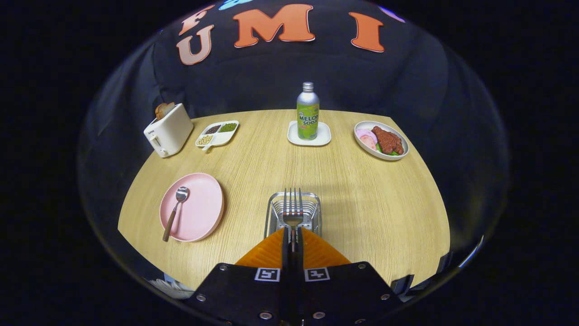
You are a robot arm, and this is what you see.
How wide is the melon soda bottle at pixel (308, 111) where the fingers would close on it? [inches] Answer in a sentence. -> A gripper closing on the melon soda bottle at pixel (308, 111) needs an opening of about 2.4 in.
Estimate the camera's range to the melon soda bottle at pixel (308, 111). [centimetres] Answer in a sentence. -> Seen from the camera, the melon soda bottle at pixel (308, 111) lies at a depth of 36.6 cm.
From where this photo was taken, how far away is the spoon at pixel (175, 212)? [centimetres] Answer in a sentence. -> The spoon at pixel (175, 212) appears at a camera distance of 26.1 cm.
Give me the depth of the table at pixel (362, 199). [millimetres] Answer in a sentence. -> Looking through the camera, the table at pixel (362, 199) is about 303 mm away.
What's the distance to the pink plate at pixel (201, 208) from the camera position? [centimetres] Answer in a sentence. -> The pink plate at pixel (201, 208) sits 29.8 cm from the camera.
